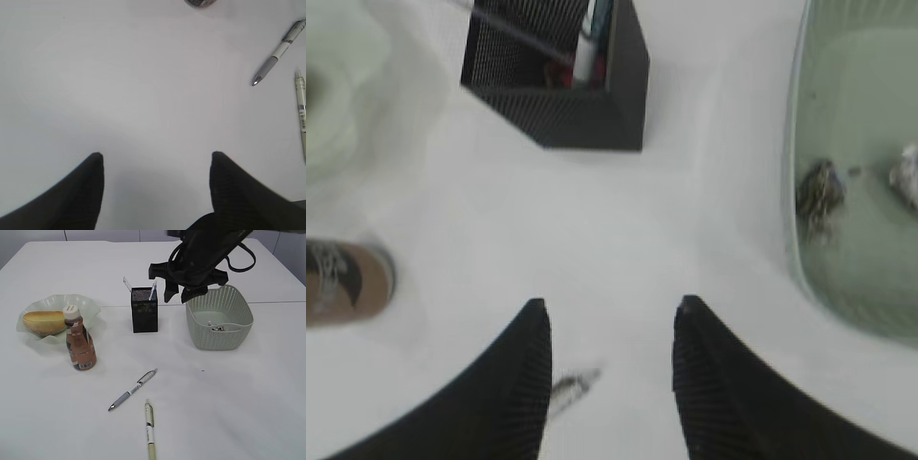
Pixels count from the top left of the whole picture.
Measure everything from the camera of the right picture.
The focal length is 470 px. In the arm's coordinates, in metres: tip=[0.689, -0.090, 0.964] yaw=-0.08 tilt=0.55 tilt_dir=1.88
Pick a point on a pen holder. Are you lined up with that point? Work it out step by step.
Pen holder: at (564, 106)
Going straight down, the gripper lands at: (666, 273)
Offset right in the picture ≈ -0.043 m
Offset up in the picture ≈ 0.086 m
Picture right, in the arm's axes = (cos(yaw), sin(yaw)) = (cos(-0.08), sin(-0.08)) = (0.997, -0.080)
Picture up, in the arm's axes = (-sin(yaw), cos(yaw)) = (0.080, 0.997)
Move = offset right * picture right + offset up * picture up = -0.043 * (0.997, -0.080) + 0.086 * (0.080, 0.997) = (-0.036, 0.089) m
New position = tip + move = (0.689, -0.090) + (-0.036, 0.089) = (0.653, -0.001) m
Length of the move = sqrt((-0.036)^2 + 0.089^2) = 0.096 m
Lined up (within 0.02 m)? 0.096 >= 0.02, so no
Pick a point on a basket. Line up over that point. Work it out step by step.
Basket: at (802, 279)
Going straight down, the gripper lands at: (666, 273)
Offset right in the picture ≈ 0.064 m
Offset up in the picture ≈ 0.003 m
Picture right, in the arm's axes = (cos(yaw), sin(yaw)) = (cos(-0.08), sin(-0.08)) = (0.997, -0.080)
Picture up, in the arm's axes = (-sin(yaw), cos(yaw)) = (0.080, 0.997)
Move = offset right * picture right + offset up * picture up = 0.064 * (0.997, -0.080) + 0.003 * (0.080, 0.997) = (0.064, -0.002) m
New position = tip + move = (0.689, -0.090) + (0.064, -0.002) = (0.753, -0.092) m
Length of the move = sqrt(0.064^2 + (-0.002)^2) = 0.064 m
Lined up before moving (within 0.02 m)? 0.064 >= 0.02, so no
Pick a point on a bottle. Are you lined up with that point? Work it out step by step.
Bottle: at (344, 281)
Going straight down, the gripper lands at: (666, 273)
Offset right in the picture ≈ -0.187 m
Offset up in the picture ≈ -0.003 m
Picture right, in the arm's axes = (cos(yaw), sin(yaw)) = (cos(-0.08), sin(-0.08)) = (0.997, -0.080)
Picture up, in the arm's axes = (-sin(yaw), cos(yaw)) = (0.080, 0.997)
Move = offset right * picture right + offset up * picture up = -0.187 * (0.997, -0.080) + (-0.003) * (0.080, 0.997) = (-0.187, 0.012) m
New position = tip + move = (0.689, -0.090) + (-0.187, 0.012) = (0.502, -0.078) m
Length of the move = sqrt((-0.187)^2 + 0.012^2) = 0.187 m
Lined up (within 0.02 m)? 0.187 >= 0.02, so no
